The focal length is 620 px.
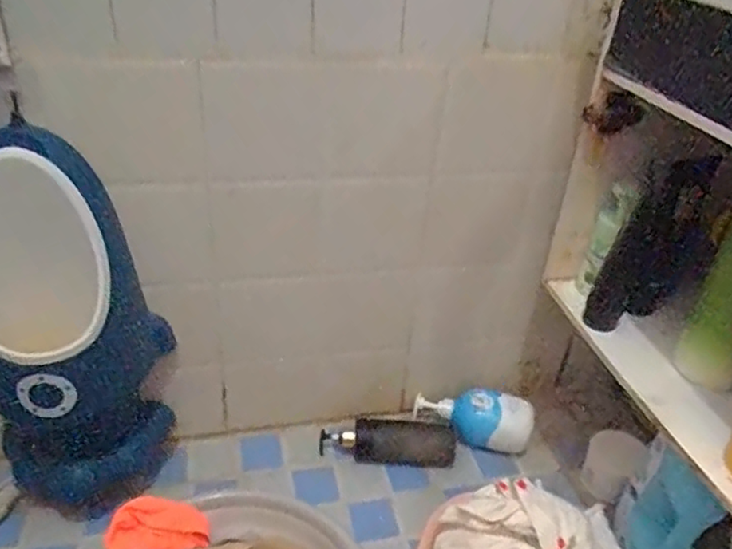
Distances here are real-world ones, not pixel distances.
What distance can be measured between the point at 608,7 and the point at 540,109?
0.15m

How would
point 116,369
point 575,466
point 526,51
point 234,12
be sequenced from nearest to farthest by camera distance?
1. point 234,12
2. point 526,51
3. point 116,369
4. point 575,466

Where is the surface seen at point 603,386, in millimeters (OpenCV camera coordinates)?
(434, 205, 1137)

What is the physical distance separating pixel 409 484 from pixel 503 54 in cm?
66.8

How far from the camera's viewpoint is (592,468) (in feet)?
3.37

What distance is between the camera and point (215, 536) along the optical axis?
30.18 inches

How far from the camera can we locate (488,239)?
1017 mm

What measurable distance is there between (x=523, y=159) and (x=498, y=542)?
1.792 feet

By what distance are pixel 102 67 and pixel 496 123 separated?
52.6 centimetres

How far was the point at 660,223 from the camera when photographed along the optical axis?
78.1 centimetres

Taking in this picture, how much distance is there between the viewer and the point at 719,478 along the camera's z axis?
0.63m

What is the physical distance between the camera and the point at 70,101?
807 mm

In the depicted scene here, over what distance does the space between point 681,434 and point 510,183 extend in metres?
0.45

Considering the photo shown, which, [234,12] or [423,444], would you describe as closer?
[234,12]

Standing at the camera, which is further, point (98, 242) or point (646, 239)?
point (98, 242)

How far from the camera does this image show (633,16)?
735 mm

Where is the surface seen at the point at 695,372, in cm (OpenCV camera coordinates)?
(40.6, 12.1, 77.1)

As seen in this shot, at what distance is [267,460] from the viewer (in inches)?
39.73

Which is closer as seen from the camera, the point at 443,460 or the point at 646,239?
the point at 646,239

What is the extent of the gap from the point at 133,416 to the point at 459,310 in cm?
56.4

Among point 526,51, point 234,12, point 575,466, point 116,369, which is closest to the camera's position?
point 234,12

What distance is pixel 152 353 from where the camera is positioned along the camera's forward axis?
37.56 inches

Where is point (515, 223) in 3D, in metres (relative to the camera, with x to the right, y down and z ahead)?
(0.240, -0.081, 1.010)
